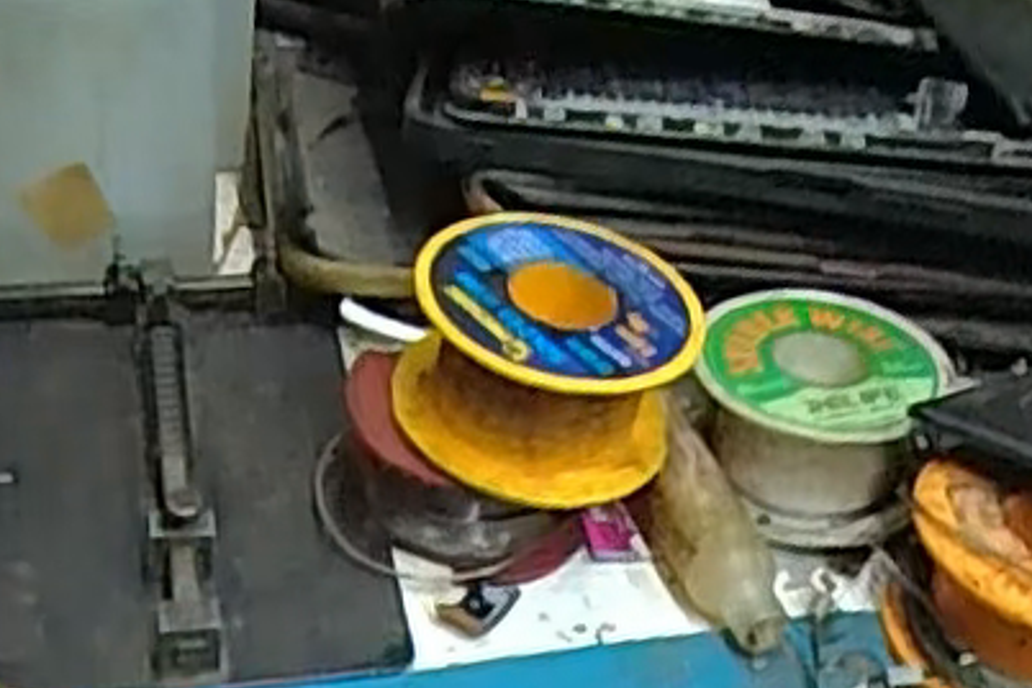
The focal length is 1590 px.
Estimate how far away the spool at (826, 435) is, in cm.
33.7
